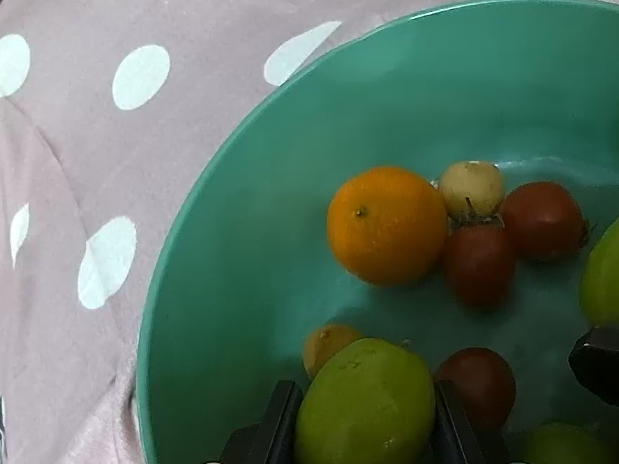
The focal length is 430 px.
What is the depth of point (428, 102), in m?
0.154
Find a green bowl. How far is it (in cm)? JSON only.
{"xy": [593, 98], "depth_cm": 13.5}
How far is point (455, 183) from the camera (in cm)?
16.0
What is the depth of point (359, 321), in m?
0.171
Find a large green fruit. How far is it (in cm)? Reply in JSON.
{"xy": [364, 419], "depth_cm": 9.4}
